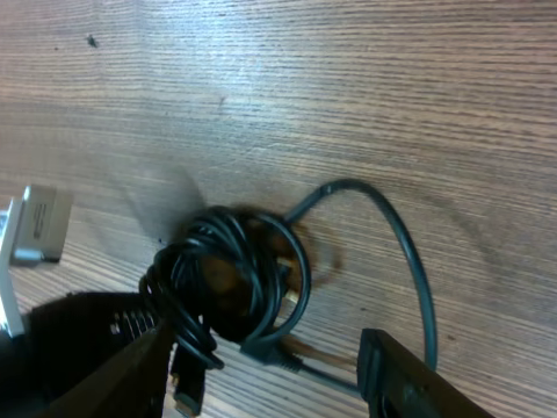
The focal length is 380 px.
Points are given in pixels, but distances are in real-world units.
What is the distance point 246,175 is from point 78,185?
6.34 inches

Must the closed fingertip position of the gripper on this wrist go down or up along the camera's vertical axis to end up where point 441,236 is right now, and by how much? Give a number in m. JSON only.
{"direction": "up", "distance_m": 0.021}

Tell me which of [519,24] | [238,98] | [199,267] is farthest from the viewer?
[199,267]

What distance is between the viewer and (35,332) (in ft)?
0.60

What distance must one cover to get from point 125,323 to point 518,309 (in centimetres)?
21.0

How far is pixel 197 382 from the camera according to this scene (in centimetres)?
24.3

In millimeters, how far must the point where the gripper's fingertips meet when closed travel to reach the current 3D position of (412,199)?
130

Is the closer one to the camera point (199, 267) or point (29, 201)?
point (29, 201)

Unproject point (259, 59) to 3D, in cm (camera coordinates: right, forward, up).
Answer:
(-1.1, 21.1, 8.4)

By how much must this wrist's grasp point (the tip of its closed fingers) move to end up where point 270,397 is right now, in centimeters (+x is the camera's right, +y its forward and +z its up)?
(-0.3, 17.9, -10.3)

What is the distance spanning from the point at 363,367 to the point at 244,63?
0.18m

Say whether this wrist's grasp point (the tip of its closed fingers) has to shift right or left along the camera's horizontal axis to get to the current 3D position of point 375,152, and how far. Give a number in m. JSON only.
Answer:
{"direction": "right", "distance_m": 0.053}

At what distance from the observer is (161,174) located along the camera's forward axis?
0.26 meters

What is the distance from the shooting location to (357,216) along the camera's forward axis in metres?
0.21

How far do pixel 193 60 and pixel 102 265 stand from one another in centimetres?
19.1

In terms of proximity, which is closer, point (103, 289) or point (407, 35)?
point (407, 35)

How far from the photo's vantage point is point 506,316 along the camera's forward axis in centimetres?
19.1

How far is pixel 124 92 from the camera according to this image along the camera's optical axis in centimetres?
25.8

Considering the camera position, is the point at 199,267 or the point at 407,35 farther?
the point at 199,267

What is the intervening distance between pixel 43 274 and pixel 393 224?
1.106ft

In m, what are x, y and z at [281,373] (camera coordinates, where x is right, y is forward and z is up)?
(0.002, 0.263, -0.115)

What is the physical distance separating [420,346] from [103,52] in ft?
0.91

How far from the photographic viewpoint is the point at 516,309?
18.8 centimetres

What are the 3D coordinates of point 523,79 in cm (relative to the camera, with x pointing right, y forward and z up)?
(10.5, 16.3, 5.6)

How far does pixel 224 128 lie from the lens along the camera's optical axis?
0.760 feet

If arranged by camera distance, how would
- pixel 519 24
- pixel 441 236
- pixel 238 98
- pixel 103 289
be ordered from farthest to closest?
1. pixel 103 289
2. pixel 238 98
3. pixel 441 236
4. pixel 519 24

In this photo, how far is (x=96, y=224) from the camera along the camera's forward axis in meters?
0.31
